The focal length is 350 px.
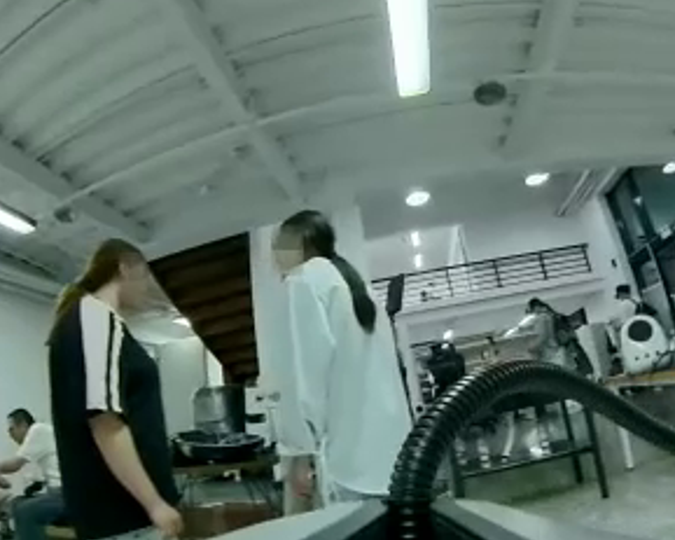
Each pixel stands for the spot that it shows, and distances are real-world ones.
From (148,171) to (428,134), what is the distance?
2227 mm

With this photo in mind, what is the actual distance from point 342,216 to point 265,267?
83.7cm

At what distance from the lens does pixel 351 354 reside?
3.102ft

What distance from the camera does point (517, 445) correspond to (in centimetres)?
199.0

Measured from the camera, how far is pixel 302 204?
309.8 cm

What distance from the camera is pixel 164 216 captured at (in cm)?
334.7

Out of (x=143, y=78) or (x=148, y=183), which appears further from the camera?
(x=148, y=183)

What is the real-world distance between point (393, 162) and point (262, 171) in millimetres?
1092

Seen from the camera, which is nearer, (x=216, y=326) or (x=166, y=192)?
(x=166, y=192)

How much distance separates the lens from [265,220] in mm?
3222

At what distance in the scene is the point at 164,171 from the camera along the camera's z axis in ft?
9.180

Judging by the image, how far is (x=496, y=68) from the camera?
2.129 metres

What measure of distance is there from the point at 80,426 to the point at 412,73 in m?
2.068

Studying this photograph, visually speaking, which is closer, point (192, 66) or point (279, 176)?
point (192, 66)

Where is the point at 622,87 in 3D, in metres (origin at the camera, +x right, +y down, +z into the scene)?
(2.147, -1.562, 2.156)

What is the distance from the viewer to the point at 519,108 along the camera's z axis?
2.399m

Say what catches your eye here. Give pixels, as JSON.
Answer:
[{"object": "black ribbed hose", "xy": [412, 527]}]

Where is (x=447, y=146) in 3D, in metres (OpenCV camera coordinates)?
(0.905, -1.084, 2.907)
